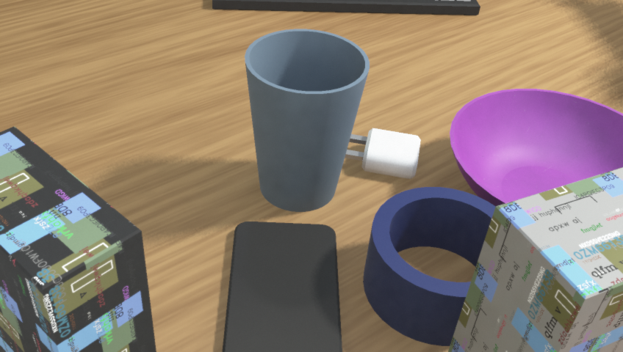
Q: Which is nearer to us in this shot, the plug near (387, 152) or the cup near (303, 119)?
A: the cup
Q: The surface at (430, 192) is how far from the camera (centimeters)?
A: 47.9 cm
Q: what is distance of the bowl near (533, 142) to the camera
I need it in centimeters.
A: 59.3 cm
